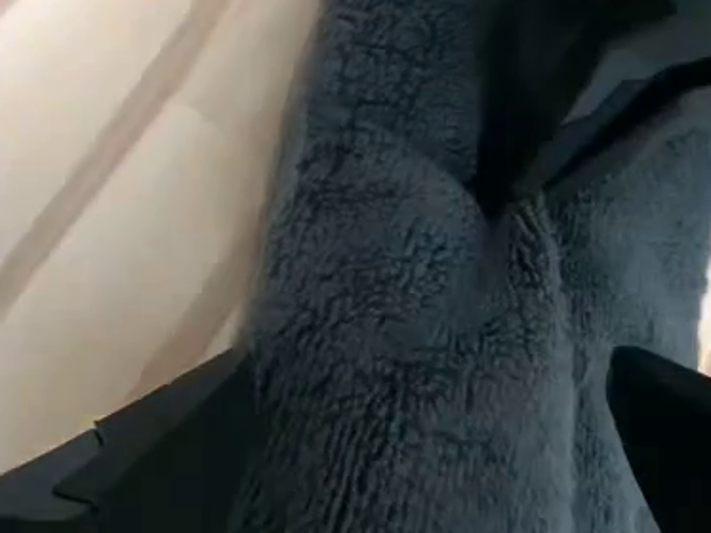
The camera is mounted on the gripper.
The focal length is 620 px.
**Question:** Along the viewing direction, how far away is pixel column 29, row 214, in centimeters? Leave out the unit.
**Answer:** 15.1

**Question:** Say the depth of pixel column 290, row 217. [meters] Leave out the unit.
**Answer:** 0.139

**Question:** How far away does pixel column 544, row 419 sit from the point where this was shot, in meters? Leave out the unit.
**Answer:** 0.142

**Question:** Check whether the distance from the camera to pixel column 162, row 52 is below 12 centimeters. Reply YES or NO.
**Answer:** NO

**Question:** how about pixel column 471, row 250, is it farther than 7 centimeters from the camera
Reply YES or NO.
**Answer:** YES

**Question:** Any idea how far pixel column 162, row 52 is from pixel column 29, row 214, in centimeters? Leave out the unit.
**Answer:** 5.4

